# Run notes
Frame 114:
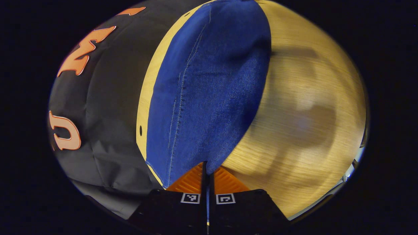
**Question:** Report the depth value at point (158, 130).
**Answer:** 0.263 meters.

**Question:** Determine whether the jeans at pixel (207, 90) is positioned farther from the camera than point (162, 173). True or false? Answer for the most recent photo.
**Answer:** False.

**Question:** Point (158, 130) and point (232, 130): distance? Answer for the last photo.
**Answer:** 0.215 meters.

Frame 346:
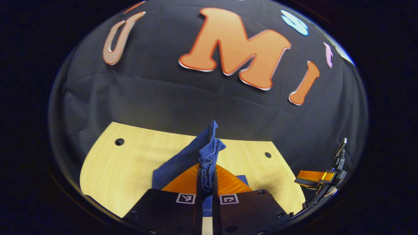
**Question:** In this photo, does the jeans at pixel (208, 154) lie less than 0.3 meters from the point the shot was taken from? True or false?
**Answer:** True.

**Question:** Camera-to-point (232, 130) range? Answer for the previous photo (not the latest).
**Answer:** 0.125 meters.

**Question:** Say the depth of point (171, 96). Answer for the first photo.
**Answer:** 0.223 meters.

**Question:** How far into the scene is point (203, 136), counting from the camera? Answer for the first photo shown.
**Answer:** 0.148 meters.

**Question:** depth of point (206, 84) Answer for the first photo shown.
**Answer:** 0.154 meters.

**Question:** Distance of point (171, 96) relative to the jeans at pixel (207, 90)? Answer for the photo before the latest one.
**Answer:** 0.108 meters.

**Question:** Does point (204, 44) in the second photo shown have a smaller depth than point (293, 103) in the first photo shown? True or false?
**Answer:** False.

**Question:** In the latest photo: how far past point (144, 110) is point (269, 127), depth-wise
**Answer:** 0.147 meters.

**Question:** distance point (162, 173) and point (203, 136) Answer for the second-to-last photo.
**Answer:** 0.222 meters.

